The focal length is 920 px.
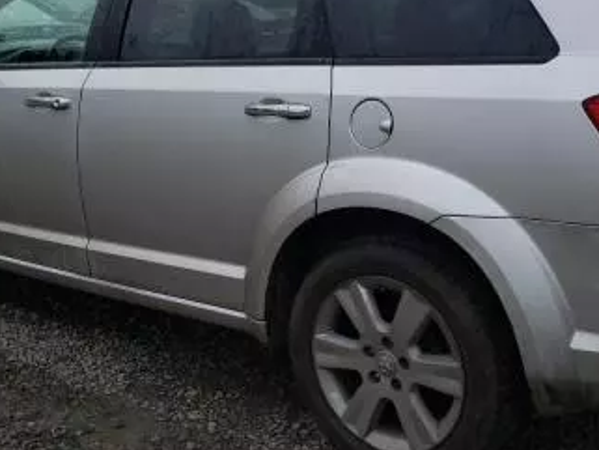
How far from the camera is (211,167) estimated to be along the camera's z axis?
3.10 meters

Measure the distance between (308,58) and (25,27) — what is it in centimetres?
160

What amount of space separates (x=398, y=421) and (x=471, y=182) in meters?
0.84

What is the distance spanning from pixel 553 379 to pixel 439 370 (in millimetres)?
339

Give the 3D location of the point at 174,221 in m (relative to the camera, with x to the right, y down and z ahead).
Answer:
(-0.44, -0.01, 3.28)

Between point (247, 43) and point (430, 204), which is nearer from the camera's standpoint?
point (430, 204)

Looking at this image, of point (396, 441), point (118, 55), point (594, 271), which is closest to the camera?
point (594, 271)

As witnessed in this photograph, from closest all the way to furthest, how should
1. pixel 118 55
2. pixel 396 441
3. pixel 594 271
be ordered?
pixel 594 271 < pixel 396 441 < pixel 118 55

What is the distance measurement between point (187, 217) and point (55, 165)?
73 cm

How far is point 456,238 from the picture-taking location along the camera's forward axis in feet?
8.40

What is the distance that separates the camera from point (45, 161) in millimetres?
3681

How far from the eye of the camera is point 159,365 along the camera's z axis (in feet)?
12.7

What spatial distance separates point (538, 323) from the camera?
2.48 meters

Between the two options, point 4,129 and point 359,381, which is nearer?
point 359,381

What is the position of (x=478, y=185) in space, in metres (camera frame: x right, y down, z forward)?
(0.50, -0.11, 2.52)

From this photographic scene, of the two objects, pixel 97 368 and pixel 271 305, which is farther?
pixel 97 368

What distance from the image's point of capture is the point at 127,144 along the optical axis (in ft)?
10.9

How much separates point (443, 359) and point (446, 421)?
19 cm

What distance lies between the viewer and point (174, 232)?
3295mm

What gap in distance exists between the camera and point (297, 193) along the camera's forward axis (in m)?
2.87

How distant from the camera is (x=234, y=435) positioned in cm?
326

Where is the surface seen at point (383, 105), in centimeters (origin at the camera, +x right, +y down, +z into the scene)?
(25, -35, 269)

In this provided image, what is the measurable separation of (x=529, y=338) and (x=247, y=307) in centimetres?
103
